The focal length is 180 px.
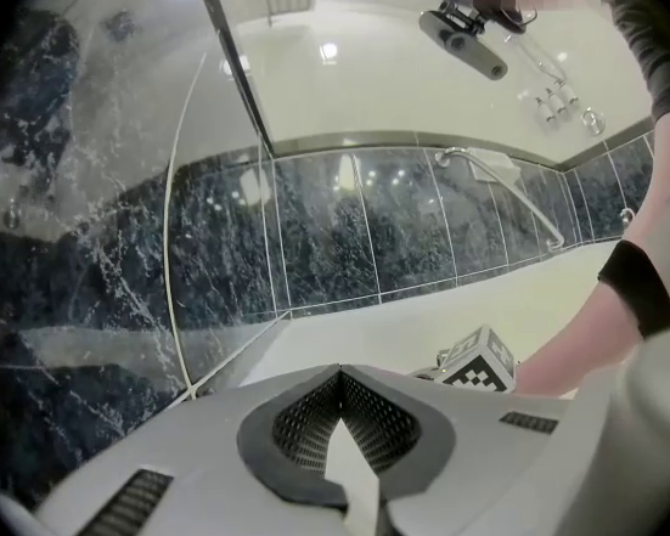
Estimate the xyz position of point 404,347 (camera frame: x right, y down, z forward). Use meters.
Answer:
(0.156, 0.178, 0.380)

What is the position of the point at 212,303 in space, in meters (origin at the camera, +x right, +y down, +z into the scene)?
(-0.101, 0.029, 0.134)

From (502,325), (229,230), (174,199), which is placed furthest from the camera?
(502,325)

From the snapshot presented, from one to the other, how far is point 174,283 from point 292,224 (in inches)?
14.30

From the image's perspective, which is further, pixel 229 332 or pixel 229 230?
pixel 229 230

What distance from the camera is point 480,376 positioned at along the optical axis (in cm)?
14.0

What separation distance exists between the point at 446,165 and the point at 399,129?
0.18 meters

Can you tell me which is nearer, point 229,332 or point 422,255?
point 229,332

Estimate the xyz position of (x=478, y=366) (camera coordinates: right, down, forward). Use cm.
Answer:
(14.4, 9.8, 14.3)

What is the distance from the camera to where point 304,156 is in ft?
1.48

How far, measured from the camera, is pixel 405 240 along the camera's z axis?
450 mm

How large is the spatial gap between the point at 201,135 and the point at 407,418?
243 mm

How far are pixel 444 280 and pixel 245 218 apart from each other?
0.48 meters

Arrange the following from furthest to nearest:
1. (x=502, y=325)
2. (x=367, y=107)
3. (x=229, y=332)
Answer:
1. (x=367, y=107)
2. (x=502, y=325)
3. (x=229, y=332)

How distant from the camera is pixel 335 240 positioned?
0.44 m

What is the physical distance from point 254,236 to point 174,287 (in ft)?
0.58

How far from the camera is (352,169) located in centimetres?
45.5

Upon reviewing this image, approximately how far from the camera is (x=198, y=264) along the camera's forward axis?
12.3cm

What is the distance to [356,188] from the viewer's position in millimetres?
452

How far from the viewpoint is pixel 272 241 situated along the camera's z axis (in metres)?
0.37

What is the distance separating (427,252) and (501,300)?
274 mm

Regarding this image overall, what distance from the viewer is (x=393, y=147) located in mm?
466
